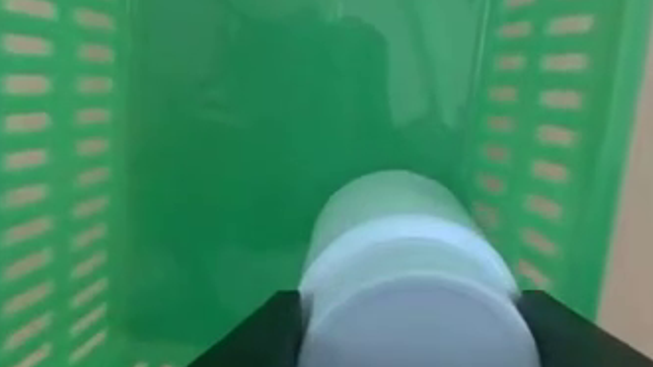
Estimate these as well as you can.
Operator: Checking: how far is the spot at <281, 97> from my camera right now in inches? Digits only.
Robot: 6.3
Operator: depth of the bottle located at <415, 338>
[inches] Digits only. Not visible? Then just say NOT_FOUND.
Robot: 3.3
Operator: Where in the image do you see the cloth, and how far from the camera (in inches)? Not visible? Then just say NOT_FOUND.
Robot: NOT_FOUND
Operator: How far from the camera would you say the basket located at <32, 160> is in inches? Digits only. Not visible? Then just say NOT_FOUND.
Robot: 5.1
